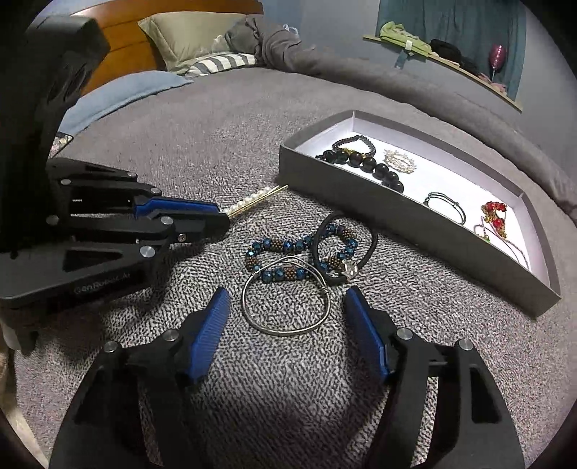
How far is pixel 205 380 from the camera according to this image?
3.17 inches

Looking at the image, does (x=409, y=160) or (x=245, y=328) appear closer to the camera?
(x=245, y=328)

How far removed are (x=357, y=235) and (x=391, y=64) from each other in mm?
2173

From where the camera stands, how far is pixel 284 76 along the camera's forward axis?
2.018ft

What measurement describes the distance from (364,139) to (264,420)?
308 mm

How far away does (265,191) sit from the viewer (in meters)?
0.17

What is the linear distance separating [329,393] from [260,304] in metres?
0.06

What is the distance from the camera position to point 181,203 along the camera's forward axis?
12.7cm

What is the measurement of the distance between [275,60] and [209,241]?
0.93m

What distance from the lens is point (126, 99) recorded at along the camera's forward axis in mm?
428

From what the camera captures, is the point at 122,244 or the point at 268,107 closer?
the point at 122,244

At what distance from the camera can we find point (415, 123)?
15.36 inches

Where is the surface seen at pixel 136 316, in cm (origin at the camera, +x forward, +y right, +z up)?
(9.6, -8.2, -4.4)

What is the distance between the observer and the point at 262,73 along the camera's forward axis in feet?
2.13

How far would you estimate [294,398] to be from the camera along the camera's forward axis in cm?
7.9

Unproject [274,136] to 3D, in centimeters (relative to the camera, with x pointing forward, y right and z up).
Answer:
(25.2, -1.3, 12.2)

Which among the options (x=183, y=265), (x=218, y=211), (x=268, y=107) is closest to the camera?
(x=183, y=265)

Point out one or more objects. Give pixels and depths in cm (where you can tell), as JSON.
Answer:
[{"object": "beaded bracelet", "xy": [288, 252]}, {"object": "tray", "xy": [361, 202], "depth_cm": 14.9}, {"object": "silver bangle", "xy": [285, 297]}]
